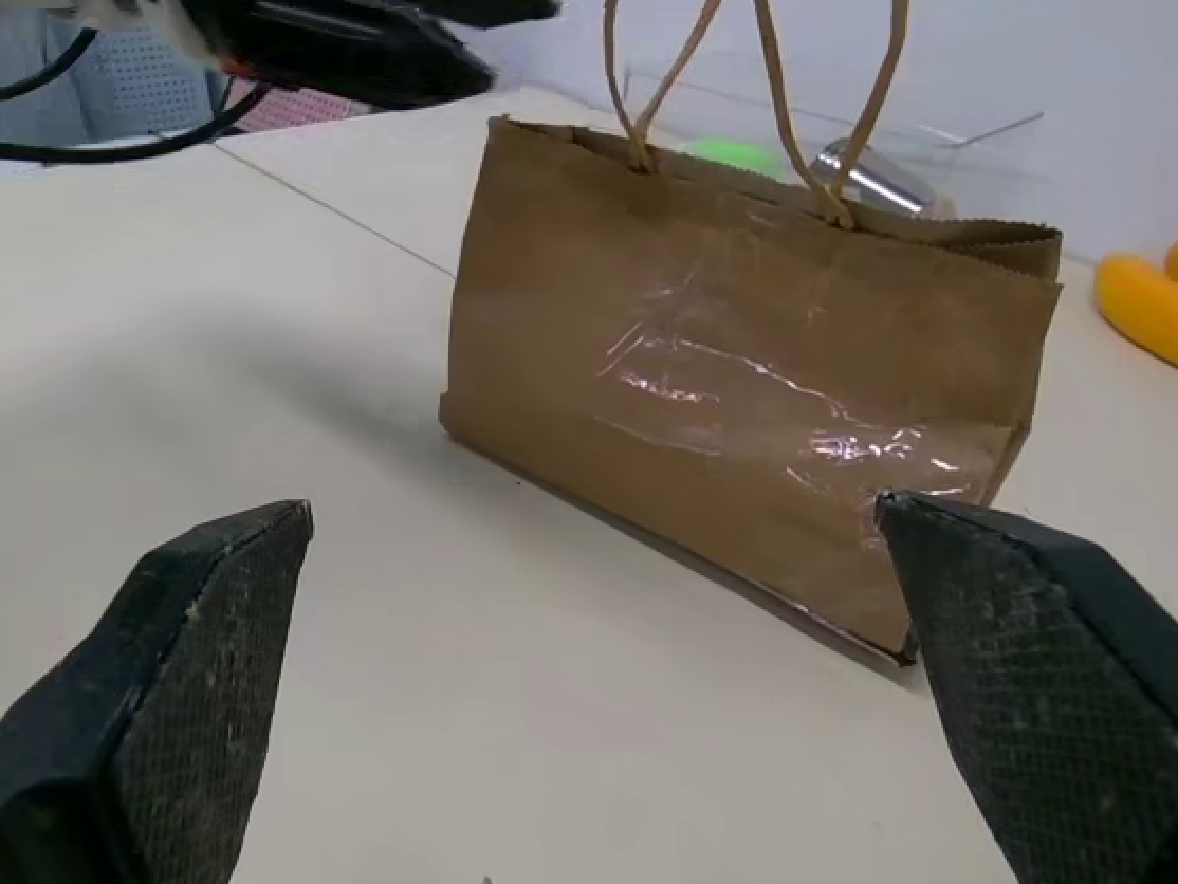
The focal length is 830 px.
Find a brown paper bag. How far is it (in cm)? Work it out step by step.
Location: (715, 352)
Edges: (491, 135), (1032, 406)
Span in pixels = sqrt((1032 - 491)^2 + (406 - 135)^2) = 605 px
True span: about 21.0 cm
Depth = focal length * true span / span in pixels = 830 * 21.0 / 605 = 28.8 cm
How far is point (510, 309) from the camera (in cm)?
33.6
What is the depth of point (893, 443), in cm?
27.2
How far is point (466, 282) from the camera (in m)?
0.34
